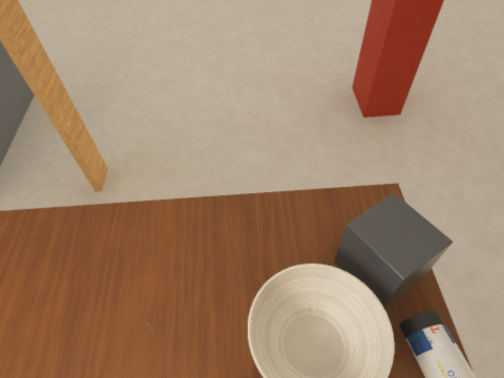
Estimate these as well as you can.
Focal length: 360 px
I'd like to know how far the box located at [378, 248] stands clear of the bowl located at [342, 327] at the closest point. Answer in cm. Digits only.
2.0
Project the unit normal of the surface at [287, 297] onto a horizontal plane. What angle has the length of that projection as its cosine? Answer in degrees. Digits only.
36
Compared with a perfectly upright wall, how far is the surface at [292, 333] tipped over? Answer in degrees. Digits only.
89
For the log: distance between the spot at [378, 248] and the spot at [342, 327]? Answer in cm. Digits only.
10.3
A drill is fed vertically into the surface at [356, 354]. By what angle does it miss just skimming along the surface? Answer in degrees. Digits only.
41
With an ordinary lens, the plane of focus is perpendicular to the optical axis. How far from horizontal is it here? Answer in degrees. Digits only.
37
